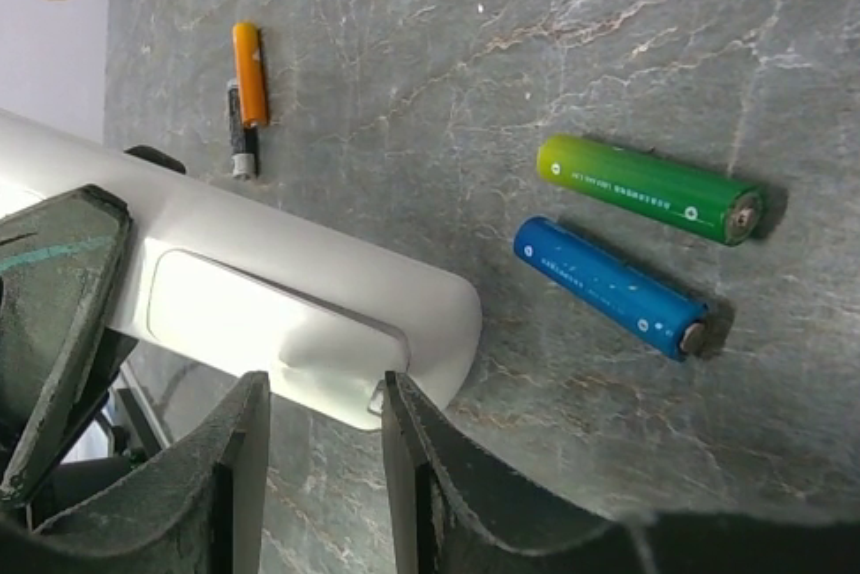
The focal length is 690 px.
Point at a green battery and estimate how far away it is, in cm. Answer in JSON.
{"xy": [714, 205], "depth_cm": 10.8}
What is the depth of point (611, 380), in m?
0.138
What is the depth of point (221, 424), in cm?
11.1
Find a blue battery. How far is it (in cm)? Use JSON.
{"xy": [640, 302], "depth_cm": 12.2}
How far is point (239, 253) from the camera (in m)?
0.152
